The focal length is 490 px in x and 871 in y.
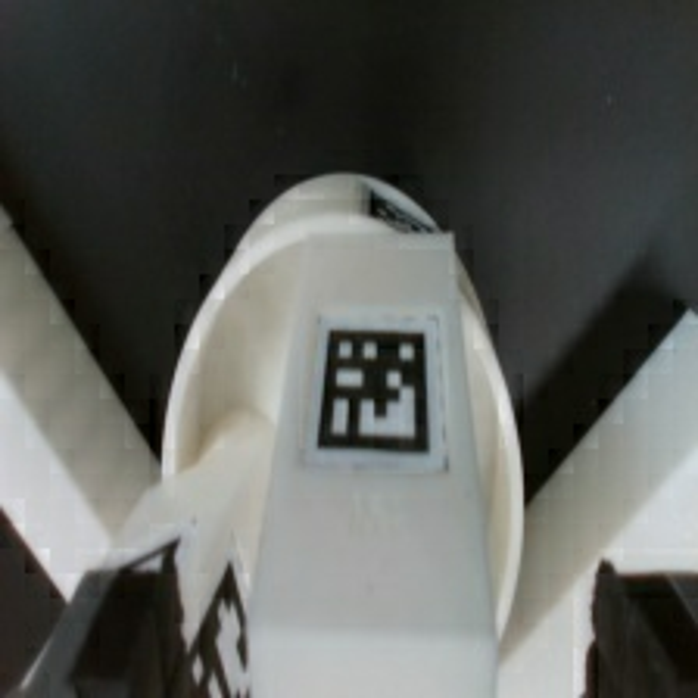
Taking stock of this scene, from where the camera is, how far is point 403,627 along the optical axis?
6.9cm

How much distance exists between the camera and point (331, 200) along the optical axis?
0.438 ft

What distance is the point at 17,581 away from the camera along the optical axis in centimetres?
18.8

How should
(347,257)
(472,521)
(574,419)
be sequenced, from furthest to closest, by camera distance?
1. (574,419)
2. (347,257)
3. (472,521)

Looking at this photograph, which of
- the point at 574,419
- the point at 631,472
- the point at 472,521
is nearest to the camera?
the point at 472,521

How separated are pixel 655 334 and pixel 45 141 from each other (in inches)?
7.64

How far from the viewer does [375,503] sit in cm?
8.0

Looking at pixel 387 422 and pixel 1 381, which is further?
pixel 1 381

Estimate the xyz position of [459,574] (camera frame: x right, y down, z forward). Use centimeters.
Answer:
(1.6, 1.9, 7.3)

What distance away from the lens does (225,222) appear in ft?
0.510

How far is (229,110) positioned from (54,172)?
0.186 ft

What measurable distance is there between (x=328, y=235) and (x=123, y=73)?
73mm

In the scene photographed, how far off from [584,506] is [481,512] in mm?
89

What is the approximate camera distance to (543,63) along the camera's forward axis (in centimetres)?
14.2

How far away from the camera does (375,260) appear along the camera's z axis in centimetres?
11.7

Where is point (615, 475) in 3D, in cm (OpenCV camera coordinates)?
(7.8, 2.2, 14.8)

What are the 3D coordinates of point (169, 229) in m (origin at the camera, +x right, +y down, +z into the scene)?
(-0.058, -0.020, 0.156)

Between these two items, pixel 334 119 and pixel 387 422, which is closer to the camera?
pixel 387 422

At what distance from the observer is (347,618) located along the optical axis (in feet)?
0.229

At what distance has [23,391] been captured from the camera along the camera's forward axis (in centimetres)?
13.8

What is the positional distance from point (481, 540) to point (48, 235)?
0.148 metres

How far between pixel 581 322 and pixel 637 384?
2.1 centimetres

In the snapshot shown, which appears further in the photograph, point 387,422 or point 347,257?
point 347,257
